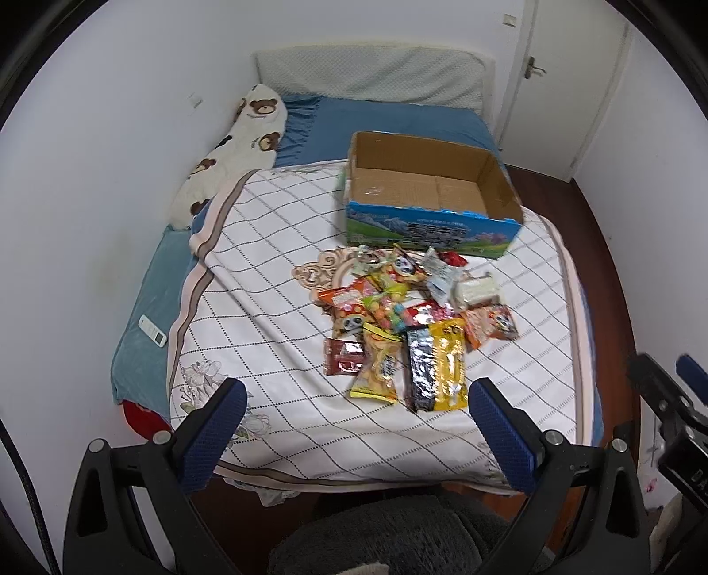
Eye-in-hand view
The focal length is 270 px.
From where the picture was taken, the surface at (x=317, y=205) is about 0.531 metres away.
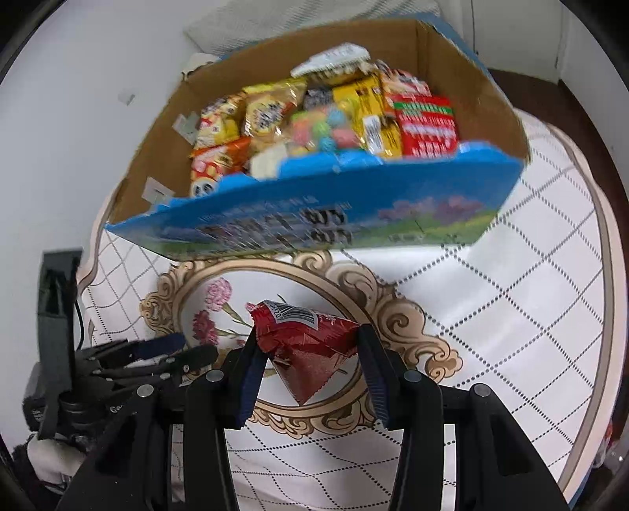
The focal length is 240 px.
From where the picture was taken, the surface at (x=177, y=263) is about 0.291 metres away.
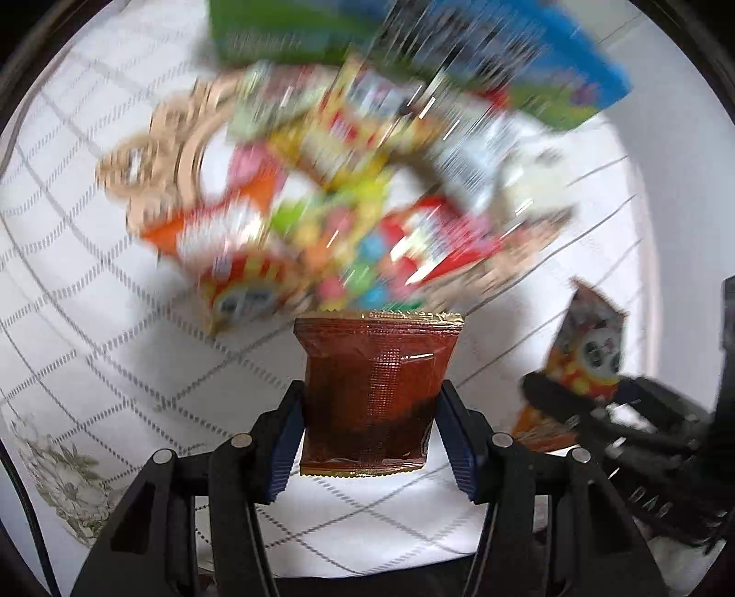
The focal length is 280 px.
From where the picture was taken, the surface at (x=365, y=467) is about 0.106 metres away.
